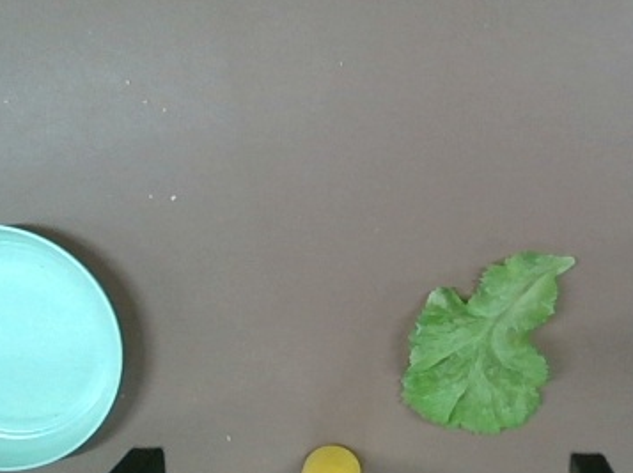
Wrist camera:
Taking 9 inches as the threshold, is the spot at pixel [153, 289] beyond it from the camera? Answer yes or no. Yes
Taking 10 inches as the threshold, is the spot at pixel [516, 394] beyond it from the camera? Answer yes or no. Yes
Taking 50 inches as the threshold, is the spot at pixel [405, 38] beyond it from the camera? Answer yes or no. No
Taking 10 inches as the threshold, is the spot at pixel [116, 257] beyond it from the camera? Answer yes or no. Yes
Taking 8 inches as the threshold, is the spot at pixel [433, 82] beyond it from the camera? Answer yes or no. Yes
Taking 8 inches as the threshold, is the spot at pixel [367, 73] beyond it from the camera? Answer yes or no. Yes
